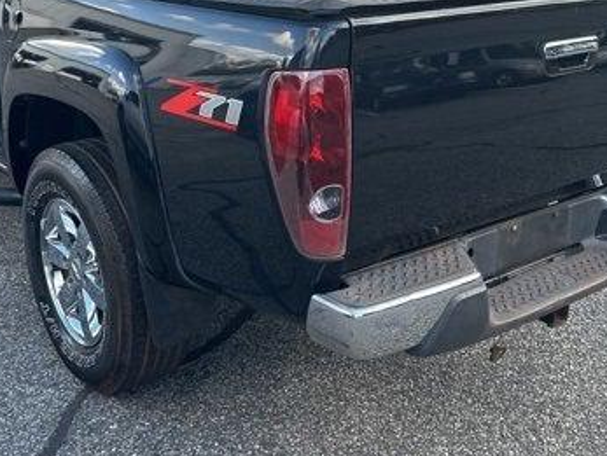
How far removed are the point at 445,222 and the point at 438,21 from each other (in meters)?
0.60

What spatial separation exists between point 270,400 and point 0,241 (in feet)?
6.52

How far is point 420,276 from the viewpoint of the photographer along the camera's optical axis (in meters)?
2.29

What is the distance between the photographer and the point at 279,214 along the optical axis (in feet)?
7.01

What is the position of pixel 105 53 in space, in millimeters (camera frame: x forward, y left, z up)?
(2554, 616, 544)

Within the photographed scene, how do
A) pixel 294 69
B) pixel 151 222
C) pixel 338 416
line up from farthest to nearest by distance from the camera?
pixel 338 416 > pixel 151 222 > pixel 294 69

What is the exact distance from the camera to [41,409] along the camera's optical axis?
2.95 m

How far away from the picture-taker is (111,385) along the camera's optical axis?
2908 millimetres

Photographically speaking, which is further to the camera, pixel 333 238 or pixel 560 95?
pixel 560 95

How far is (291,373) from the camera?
317 cm

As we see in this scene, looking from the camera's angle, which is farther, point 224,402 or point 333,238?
point 224,402

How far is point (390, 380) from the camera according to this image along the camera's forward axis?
3153mm

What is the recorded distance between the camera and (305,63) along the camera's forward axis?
1993 mm

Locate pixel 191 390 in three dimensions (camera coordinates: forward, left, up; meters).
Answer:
(3.06, 0.40, -0.58)

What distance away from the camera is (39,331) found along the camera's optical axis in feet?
11.3

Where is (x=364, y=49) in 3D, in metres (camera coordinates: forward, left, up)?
(2.05, -0.15, 0.44)

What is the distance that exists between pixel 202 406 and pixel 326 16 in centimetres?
155

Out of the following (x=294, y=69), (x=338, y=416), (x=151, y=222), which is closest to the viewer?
(x=294, y=69)

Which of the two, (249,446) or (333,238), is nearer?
(333,238)

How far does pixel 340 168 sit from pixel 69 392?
1532 millimetres

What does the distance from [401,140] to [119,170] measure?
91 cm

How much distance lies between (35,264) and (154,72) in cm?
118

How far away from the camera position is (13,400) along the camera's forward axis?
2.99 meters
